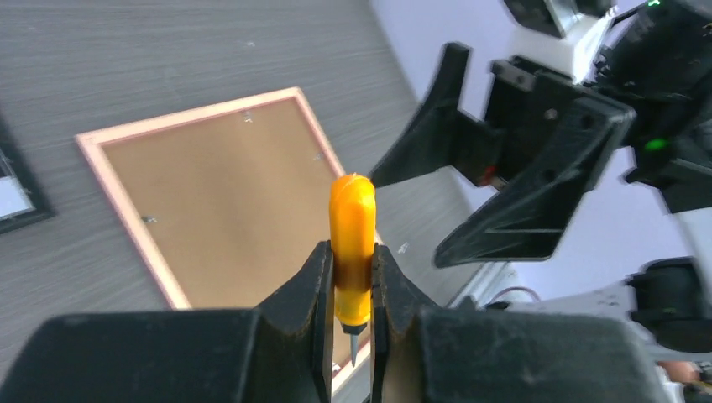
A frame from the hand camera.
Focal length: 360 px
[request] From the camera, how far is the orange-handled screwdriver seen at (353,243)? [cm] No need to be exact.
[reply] 12
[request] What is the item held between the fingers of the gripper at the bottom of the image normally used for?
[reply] It is normally used for tightening or loosening screws.
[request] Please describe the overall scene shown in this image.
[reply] A dark gripper at the bottom of the view holds a screwdriver with a yellow-orange handle above a grey surface. A brown board with a light-coloured border lies on that surface, and part of a black-edged object is visible at the left. Another black robotic gripper reaches in from the upper right, with a pale surface behind it.
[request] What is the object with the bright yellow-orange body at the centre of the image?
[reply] A screwdriver.
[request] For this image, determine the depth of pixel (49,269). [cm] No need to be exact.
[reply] 37
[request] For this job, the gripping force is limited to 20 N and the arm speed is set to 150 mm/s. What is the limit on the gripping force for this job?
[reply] The gripping force is limited to 20 N.
